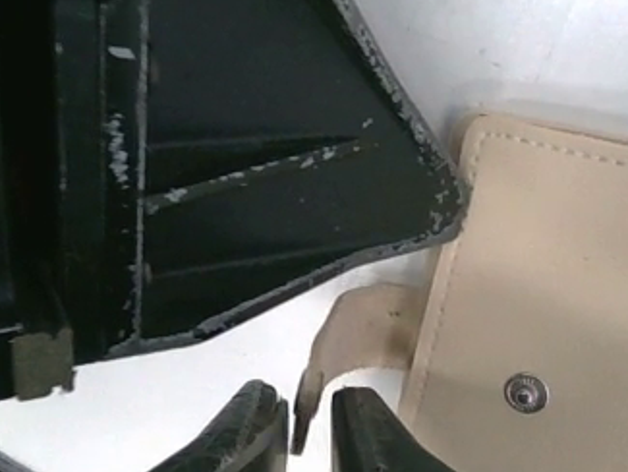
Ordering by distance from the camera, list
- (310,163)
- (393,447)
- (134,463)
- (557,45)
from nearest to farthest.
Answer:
(393,447)
(310,163)
(557,45)
(134,463)

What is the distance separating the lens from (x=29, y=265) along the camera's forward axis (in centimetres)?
9.2

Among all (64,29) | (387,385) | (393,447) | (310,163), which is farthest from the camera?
(387,385)

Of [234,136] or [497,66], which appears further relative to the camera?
[497,66]

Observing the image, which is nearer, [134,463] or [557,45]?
[557,45]

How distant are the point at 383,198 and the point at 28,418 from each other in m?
0.156

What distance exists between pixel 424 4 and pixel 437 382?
80mm

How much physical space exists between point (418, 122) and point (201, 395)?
0.109 m

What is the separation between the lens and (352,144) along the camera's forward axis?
131 mm

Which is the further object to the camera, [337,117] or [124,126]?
[337,117]

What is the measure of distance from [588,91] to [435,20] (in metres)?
0.034

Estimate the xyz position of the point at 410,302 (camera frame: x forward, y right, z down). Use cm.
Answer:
(17.3, 2.2, 1.5)

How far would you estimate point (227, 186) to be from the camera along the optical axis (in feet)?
0.391

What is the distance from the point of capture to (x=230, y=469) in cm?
9.4

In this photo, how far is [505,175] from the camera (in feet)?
0.500

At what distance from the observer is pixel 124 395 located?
0.220 meters

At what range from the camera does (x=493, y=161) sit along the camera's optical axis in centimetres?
15.3

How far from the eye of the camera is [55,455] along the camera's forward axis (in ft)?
0.779

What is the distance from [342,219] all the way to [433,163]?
0.021m

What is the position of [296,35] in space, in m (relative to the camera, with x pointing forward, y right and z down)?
(0.116, -0.003, -0.030)

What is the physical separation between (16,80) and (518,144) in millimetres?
99

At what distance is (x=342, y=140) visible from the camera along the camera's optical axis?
13.0cm

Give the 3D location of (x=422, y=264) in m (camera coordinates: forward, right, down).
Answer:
(0.175, 0.025, 0.007)
